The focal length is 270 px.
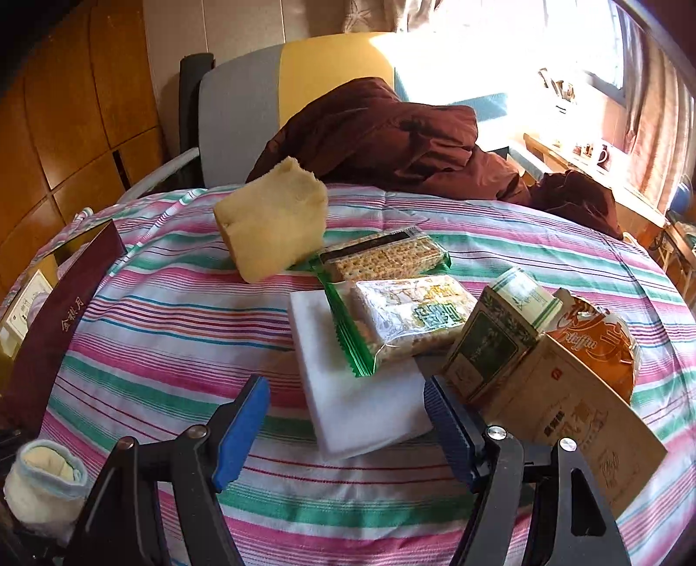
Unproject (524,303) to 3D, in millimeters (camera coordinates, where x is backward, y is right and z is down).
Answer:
(-93, 73, -1)

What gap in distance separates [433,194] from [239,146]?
2.755 feet

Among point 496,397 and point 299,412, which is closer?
point 496,397

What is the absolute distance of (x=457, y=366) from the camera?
13.4 cm

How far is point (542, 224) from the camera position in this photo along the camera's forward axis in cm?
26.9

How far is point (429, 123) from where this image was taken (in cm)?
24.0

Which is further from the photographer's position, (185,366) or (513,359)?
(185,366)

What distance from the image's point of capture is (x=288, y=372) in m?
0.157

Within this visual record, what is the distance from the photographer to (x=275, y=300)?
197 millimetres

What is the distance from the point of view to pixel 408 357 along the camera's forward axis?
132mm

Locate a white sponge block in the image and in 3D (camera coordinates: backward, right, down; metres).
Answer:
(361,409), at (-0.112, 0.007, 0.046)

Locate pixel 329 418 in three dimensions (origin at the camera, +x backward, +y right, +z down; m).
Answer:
(-0.108, -0.007, 0.048)

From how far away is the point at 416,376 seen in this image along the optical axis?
0.416 feet

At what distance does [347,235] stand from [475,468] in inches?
8.85

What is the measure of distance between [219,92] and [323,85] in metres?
0.416

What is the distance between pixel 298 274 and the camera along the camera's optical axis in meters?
0.219

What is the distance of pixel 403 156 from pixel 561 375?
10.69 inches

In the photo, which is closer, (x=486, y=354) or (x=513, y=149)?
(x=486, y=354)
